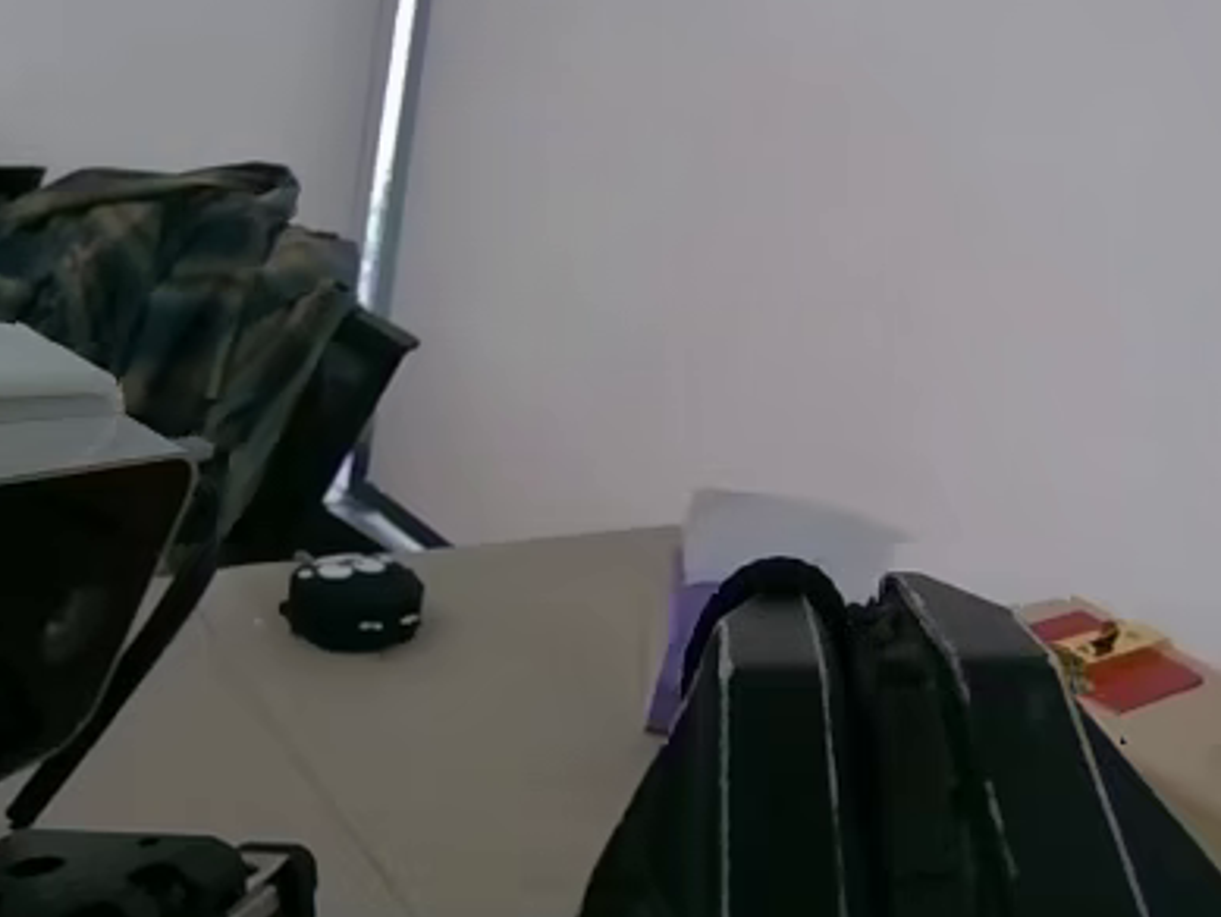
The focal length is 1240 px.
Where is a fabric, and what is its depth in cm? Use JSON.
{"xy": [177, 281], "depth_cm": 96.0}
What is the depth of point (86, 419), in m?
0.137
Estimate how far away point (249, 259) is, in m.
0.985
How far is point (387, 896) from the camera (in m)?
0.436
